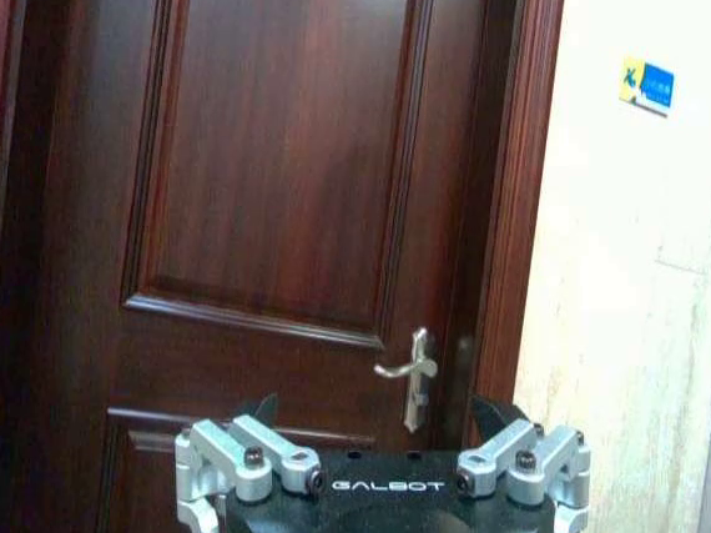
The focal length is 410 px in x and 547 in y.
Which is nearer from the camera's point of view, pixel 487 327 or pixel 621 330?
pixel 487 327

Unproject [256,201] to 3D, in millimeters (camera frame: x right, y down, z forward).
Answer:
(-171, -83, 703)

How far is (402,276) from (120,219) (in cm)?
47.9

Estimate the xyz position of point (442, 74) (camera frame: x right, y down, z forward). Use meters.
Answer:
(0.160, -0.269, 0.770)

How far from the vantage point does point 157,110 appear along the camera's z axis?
663 mm

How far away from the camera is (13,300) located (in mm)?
568

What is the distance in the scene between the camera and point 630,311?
75.8 cm

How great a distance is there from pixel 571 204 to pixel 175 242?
0.684m

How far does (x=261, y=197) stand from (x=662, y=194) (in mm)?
741

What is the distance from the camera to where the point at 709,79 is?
0.791m

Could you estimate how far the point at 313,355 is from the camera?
2.374 ft

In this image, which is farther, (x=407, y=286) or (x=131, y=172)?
(x=407, y=286)

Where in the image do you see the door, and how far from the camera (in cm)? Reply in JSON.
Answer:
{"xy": [287, 155], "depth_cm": 71.4}

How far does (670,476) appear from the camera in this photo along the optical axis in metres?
0.787

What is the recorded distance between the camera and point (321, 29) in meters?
0.722

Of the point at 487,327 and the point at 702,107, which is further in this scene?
the point at 702,107

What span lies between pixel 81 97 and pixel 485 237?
663 millimetres

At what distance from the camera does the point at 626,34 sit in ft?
2.463
